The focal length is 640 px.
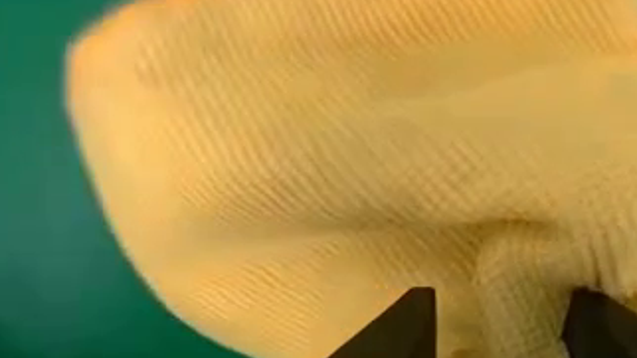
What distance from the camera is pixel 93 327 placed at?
0.596 ft

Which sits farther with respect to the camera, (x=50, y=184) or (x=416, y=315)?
(x=50, y=184)

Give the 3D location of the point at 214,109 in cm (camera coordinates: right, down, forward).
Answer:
(-1.7, -1.2, 11.3)

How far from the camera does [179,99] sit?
115 mm

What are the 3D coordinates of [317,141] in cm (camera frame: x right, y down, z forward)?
(0.0, -0.6, 10.7)

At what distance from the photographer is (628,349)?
0.074 metres

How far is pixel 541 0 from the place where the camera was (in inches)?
4.06

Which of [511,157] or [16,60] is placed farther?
[16,60]

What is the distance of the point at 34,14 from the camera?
0.542 ft

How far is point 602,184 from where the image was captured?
95 millimetres

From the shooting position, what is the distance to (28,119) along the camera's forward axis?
171 millimetres

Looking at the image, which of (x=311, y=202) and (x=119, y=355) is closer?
(x=311, y=202)

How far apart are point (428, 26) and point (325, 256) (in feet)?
0.146

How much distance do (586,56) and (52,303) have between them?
14.8cm

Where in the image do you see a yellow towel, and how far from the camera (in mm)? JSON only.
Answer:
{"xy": [382, 125], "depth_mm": 105}

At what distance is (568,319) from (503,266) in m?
0.014

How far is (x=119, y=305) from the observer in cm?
18.0

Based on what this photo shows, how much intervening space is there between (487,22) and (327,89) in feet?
0.096
